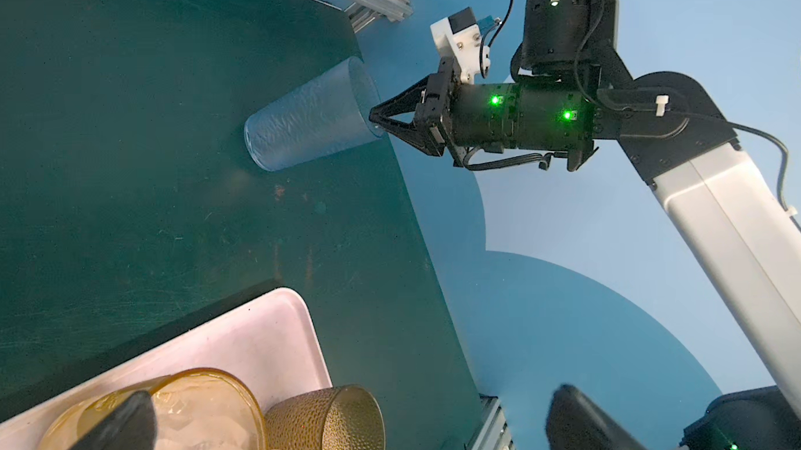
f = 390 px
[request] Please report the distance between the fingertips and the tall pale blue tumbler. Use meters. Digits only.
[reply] 0.314
